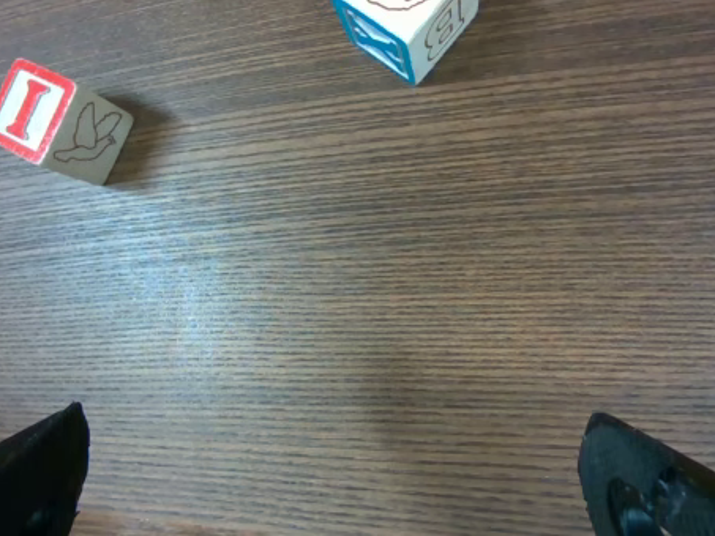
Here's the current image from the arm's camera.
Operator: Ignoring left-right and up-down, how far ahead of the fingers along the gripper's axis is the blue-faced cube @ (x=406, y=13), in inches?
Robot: 3.1 in
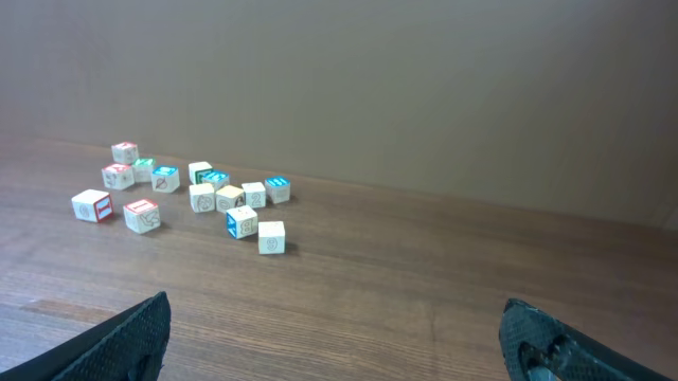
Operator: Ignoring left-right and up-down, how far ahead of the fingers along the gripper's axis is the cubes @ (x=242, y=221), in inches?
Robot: 11.9 in
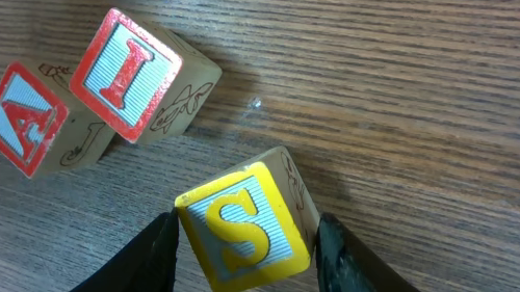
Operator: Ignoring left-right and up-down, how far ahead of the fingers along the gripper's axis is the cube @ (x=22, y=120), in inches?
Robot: 1.0 in
